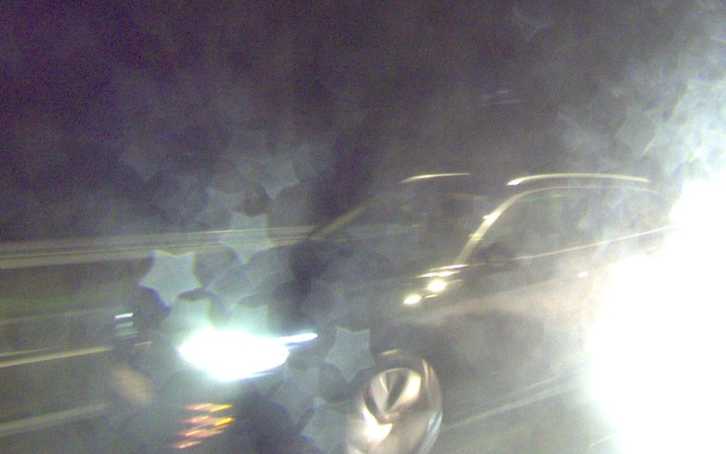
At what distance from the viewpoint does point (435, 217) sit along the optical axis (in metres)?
3.93

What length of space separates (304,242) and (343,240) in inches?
26.4

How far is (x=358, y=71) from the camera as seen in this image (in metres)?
18.2

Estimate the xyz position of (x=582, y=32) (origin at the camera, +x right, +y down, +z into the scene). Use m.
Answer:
(9.35, -7.94, 27.58)

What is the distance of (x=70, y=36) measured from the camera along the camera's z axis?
1320 cm

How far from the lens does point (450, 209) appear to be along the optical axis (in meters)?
3.90

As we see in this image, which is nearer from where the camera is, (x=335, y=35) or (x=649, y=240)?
(x=649, y=240)

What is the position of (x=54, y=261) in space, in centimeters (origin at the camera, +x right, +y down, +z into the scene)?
(-359, 38, 811)

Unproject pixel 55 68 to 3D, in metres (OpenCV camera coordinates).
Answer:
(-5.89, -2.93, 13.01)

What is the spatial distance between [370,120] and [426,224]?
14590mm

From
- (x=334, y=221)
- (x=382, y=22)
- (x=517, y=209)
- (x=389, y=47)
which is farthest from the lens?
(x=382, y=22)

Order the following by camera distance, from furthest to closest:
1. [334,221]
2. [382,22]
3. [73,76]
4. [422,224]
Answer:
[382,22] > [73,76] > [334,221] > [422,224]

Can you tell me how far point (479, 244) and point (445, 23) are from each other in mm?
13147

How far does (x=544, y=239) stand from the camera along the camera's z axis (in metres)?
4.20

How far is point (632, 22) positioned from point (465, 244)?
24248mm

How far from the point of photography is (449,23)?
1695cm

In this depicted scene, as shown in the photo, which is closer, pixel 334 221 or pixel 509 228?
pixel 509 228

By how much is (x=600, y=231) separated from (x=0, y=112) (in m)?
12.2

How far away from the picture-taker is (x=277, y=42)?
16045mm

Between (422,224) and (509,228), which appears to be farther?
(509,228)

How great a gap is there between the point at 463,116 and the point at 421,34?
3415 millimetres

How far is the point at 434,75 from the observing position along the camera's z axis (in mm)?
18514

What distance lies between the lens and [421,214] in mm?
3820
